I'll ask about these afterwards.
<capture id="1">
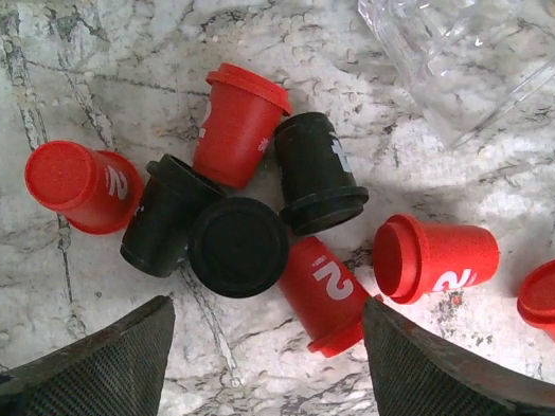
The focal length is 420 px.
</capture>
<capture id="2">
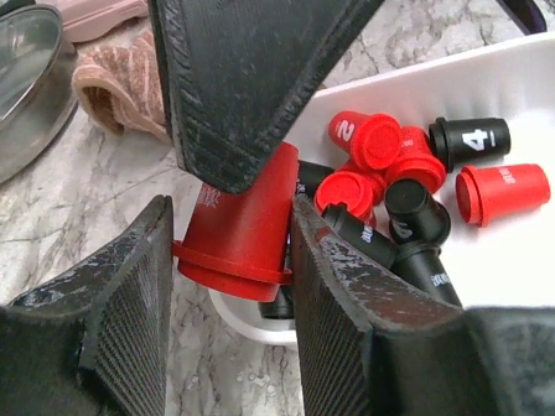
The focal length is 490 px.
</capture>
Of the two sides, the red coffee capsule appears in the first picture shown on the left.
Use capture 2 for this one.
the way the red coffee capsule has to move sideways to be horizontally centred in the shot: left.
